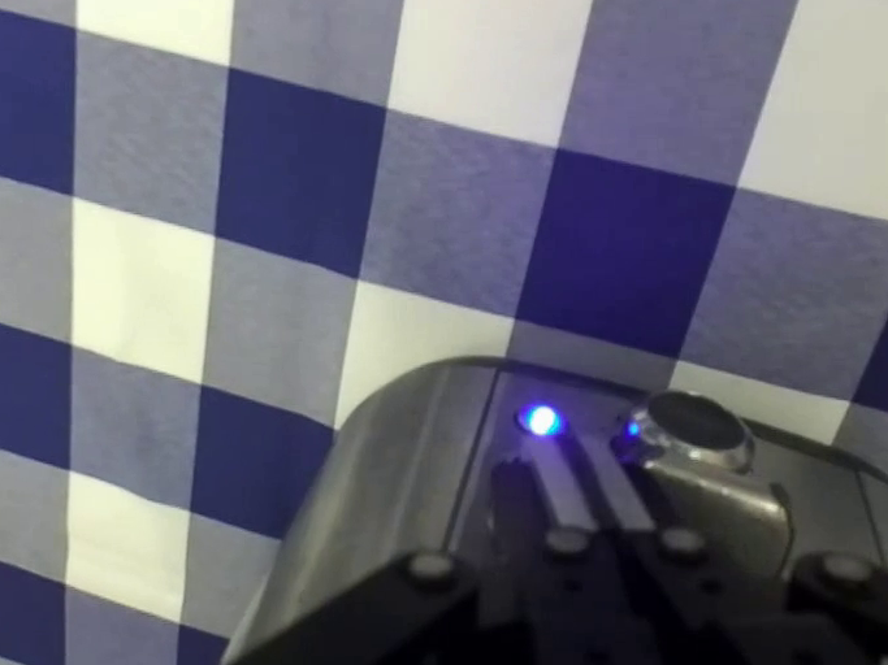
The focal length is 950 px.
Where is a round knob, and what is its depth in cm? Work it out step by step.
Position in the image: (689, 427)
Endpoints: (637, 408), (753, 446)
Span in pixels = sqrt((753 - 637)^2 + (446 - 408)^2) = 122 px
Real span: about 2.3 cm
Distance = focal length * real span / span in pixels = 950 * 2.3 / 122 = 17.9 cm
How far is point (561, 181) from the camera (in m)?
0.22
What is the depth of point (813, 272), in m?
0.22
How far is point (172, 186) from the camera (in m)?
0.25
